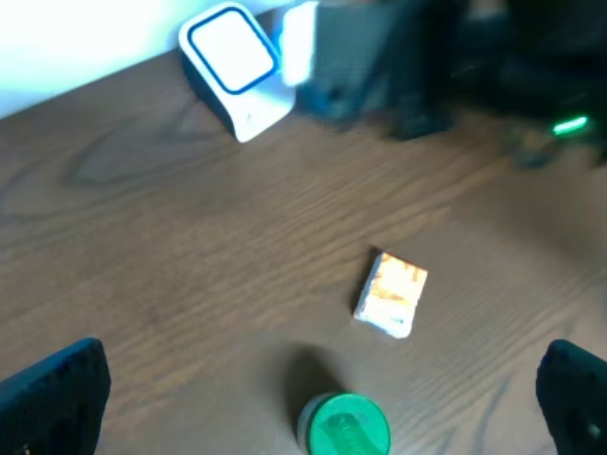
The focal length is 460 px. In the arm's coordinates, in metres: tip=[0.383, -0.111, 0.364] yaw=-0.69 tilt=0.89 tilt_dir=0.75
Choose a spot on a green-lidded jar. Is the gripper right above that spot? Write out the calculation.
Green-lidded jar: pixel (342, 422)
Going straight down, the gripper lands at: (254, 396)
Error right in the picture ~ 0.068 m
Error up in the picture ~ -0.020 m
Picture right, in the arm's axes = (cos(yaw), sin(yaw)) = (cos(-0.69), sin(-0.69)) = (0.771, -0.637)
Picture up, in the arm's axes = (-sin(yaw), cos(yaw)) = (0.637, 0.771)
Move = error right * picture right + error up * picture up = 0.068 * (0.771, -0.637) + (-0.020) * (0.637, 0.771) = (0.040, -0.059) m
Goal = tip + move = (0.383, -0.111) + (0.040, -0.059) = (0.423, -0.170) m
Distance to move = sqrt(0.040**2 + (-0.059)**2) = 0.071 m
Lined up (within 0.02 m)? 0.071 >= 0.02, so no
